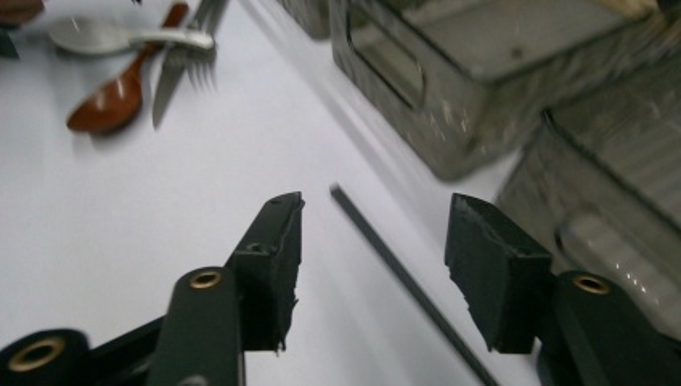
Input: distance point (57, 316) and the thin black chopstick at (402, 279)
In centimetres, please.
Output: ~18.0 cm
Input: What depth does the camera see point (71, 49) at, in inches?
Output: ~11.4 in
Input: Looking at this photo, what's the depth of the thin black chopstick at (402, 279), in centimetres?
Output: ~18.0 cm
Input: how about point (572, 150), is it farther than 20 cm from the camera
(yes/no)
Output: no
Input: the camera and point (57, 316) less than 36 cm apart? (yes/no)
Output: yes
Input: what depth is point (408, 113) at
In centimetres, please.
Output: ~20.8 cm
